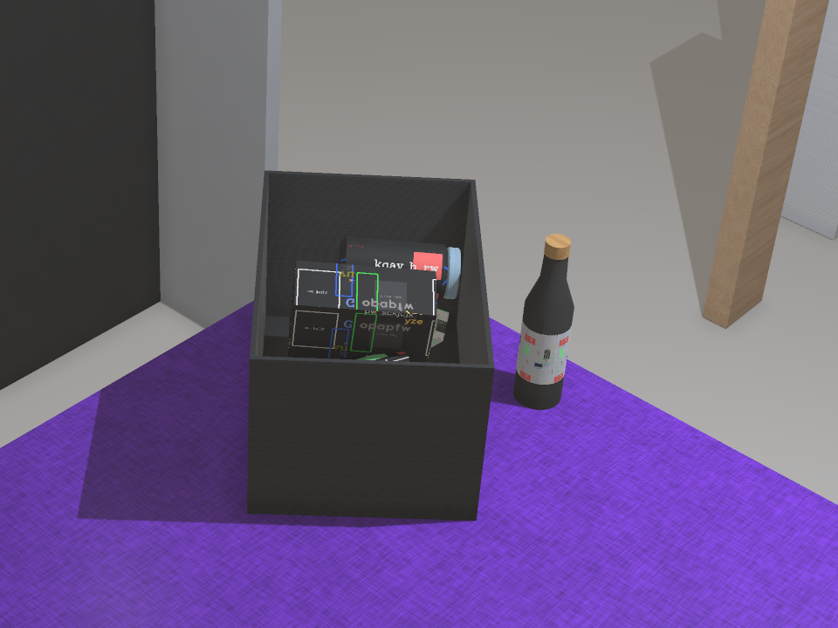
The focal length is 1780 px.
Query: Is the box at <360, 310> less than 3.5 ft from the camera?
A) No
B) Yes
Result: A
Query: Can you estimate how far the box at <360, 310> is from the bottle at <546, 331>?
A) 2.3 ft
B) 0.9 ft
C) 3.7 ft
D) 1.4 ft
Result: B
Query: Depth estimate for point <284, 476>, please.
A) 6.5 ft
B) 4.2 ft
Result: A
